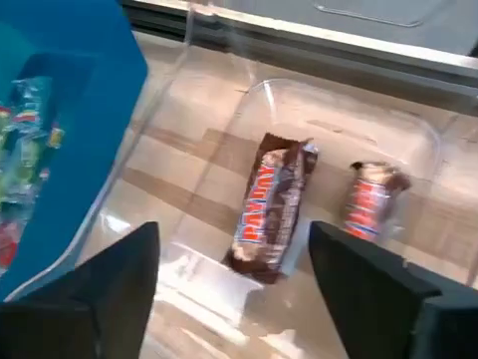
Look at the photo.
Along the tool's pointing axis, how far past the tip is the blue bin at x=59, y=39? Approx. 260 millimetres
What left/right and up/down correction puts the blue bin at x=59, y=39 dead ahead of the jaws? Left by 163 millimetres, then up by 74 millimetres
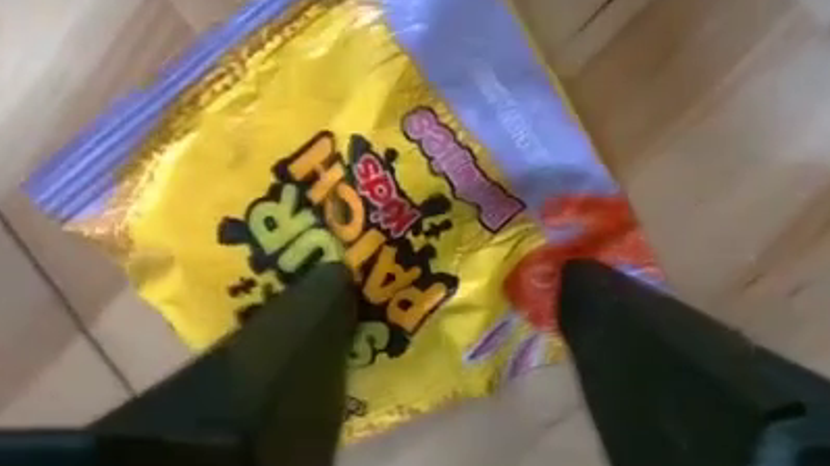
What left/right and up/down correction puts the yellow candy packet at x=356, y=134 dead ahead of the jaws? Left by 18 millimetres, then up by 26 millimetres
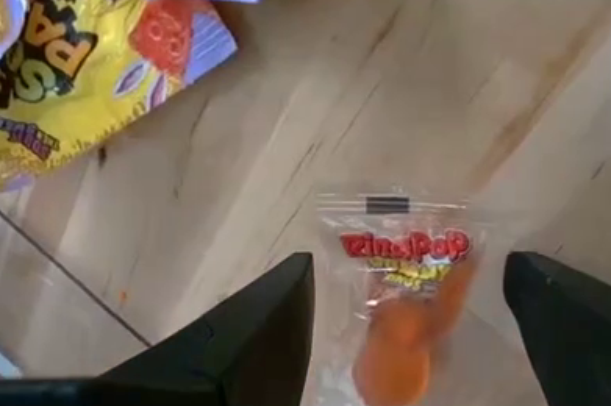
What left/right and up/down correction puts the yellow packet at x=121, y=42 dead ahead of the jaws? Left by 70 millimetres, then up by 46 millimetres
